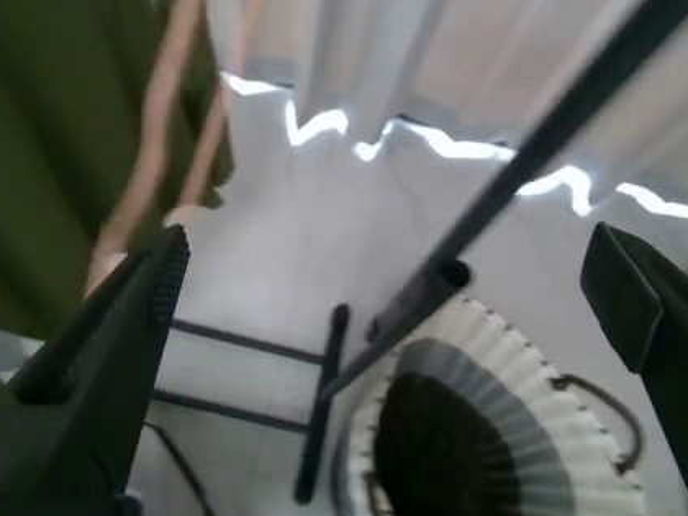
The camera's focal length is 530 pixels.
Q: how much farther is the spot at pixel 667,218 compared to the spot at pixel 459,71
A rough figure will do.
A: around 261 mm
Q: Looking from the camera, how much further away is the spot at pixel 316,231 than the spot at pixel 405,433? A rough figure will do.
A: around 186 mm
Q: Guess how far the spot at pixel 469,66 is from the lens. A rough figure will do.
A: around 1157 mm
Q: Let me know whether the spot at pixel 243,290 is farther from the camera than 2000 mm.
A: no
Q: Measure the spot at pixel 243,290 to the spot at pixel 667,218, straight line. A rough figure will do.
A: around 1158 mm
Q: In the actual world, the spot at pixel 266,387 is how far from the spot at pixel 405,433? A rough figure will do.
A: around 298 mm
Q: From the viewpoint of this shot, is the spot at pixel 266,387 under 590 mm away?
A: no
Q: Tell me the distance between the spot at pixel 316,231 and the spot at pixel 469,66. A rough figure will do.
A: around 505 mm
